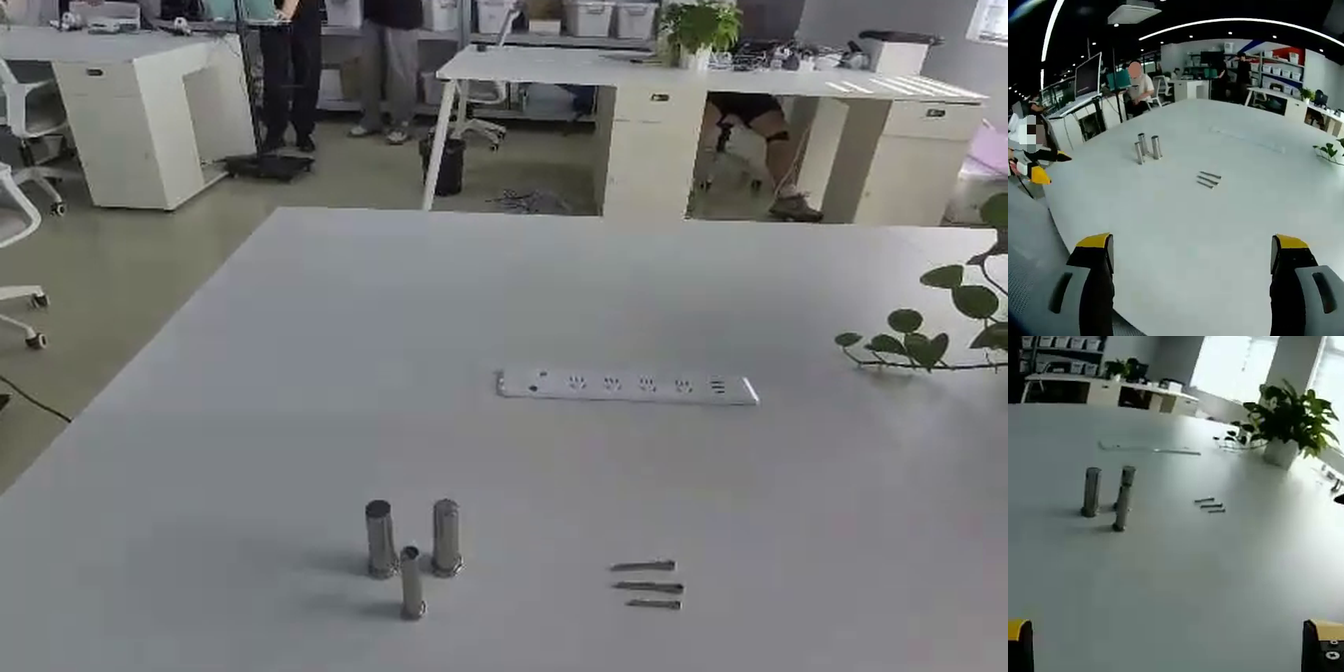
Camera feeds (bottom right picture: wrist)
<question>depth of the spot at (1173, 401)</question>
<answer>3231 mm.</answer>
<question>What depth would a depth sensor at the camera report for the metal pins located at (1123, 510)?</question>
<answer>294 mm.</answer>
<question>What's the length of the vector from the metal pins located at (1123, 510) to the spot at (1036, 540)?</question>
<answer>113 mm.</answer>
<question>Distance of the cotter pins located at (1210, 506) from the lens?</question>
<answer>425 mm.</answer>
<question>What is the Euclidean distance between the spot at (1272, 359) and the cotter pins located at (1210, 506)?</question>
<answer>3093 mm.</answer>
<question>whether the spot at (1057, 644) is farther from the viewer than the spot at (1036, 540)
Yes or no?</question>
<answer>No.</answer>
